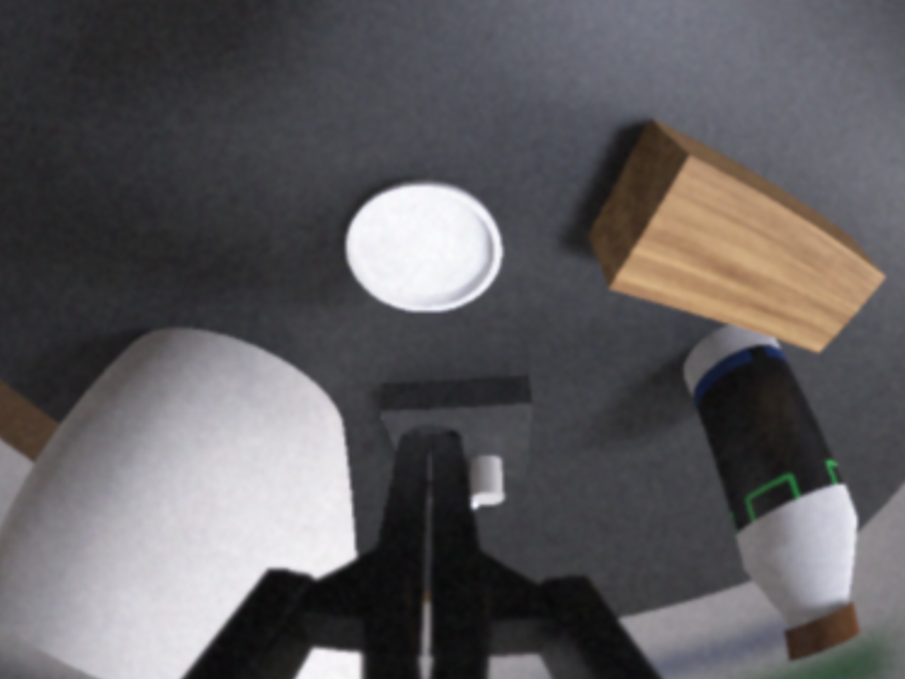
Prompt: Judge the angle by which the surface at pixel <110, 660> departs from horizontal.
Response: 88 degrees

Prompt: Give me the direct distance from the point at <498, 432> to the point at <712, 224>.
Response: 0.136 metres

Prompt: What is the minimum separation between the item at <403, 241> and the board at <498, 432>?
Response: 0.052 metres

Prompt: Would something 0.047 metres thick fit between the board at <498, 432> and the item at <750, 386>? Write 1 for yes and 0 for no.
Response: 1

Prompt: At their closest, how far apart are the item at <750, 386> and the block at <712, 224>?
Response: 0.013 metres

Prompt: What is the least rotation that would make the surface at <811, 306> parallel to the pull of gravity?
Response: 90 degrees

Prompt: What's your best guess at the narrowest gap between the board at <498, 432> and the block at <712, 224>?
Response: 0.077 metres

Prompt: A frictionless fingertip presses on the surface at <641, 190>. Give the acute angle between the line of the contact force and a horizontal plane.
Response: 0 degrees

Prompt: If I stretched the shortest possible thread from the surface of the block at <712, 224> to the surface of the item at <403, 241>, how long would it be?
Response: 0.031 metres

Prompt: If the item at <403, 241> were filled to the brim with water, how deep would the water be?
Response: 0.006 metres

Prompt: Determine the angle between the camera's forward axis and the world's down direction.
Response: 47 degrees

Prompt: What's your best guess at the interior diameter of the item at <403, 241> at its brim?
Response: 0.047 metres

